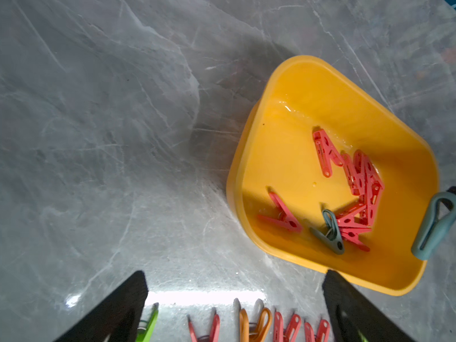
Which way is the grey-blue clothespin at pixel column 436, row 225 from the fingertips, left or right, and how far, in centimetres? right by 15.2
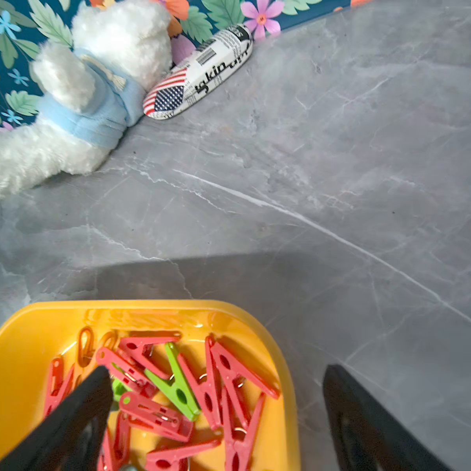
Which way is the clothespins at pixel column 180, row 391 from the fingertips, left or right, and how far, in centimetres? left by 2.4
